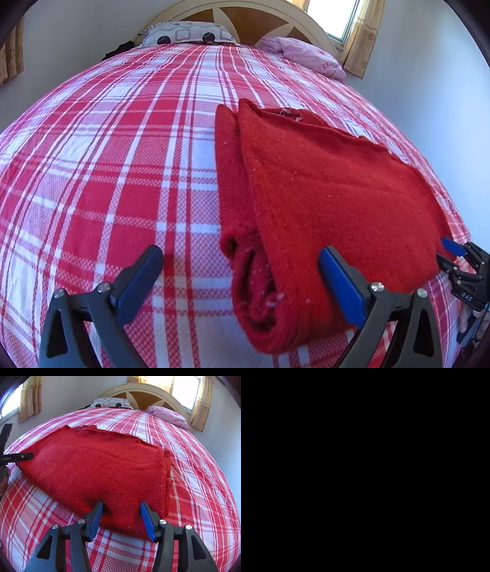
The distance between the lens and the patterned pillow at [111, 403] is 91.1 centimetres.
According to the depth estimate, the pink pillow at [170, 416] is 82.6 centimetres from the camera.
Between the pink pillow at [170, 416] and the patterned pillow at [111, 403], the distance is 77.5 centimetres.
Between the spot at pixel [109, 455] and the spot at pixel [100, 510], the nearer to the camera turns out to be the spot at pixel [100, 510].
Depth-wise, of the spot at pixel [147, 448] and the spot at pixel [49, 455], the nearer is the spot at pixel [49, 455].
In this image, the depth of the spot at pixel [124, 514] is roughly 10.7 centimetres.
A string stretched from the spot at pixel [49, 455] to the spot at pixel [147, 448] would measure 23.5 centimetres.
